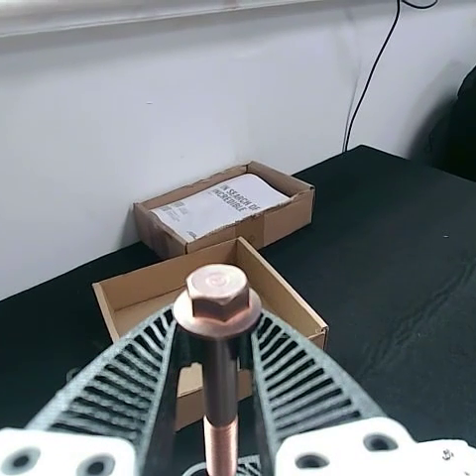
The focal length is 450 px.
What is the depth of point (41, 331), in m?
0.41
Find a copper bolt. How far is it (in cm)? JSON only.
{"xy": [218, 307], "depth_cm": 10.4}
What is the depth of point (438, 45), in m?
0.87
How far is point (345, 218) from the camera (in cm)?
59.6
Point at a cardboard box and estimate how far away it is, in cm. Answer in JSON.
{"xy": [263, 228], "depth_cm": 51.7}
